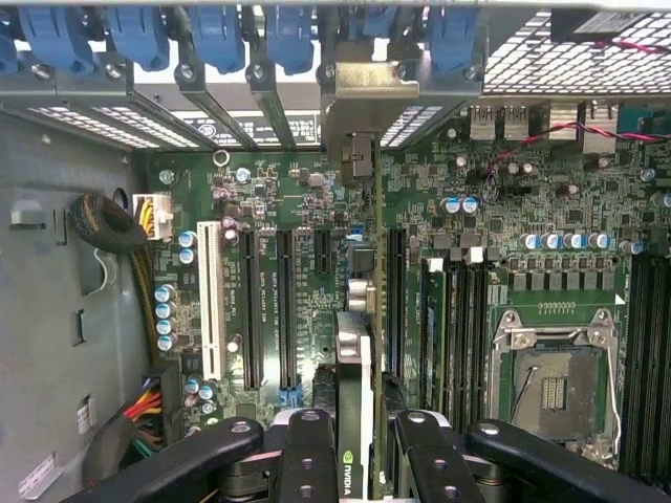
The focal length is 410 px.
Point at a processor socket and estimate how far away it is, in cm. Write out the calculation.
Pixel: (555, 383)
Edges: (490, 376), (610, 375)
Apparent size = √((610 - 490)² + (376 - 375)²) = 120 px
Physical size ≈ 7.3 cm
Depth = focal length × physical size / apparent size = 410 × 7.3 / 120 = 24.9 cm
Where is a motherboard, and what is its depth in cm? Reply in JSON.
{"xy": [283, 198], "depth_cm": 22.9}
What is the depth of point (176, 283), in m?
0.23
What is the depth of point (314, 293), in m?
0.23
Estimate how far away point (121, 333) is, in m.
0.21
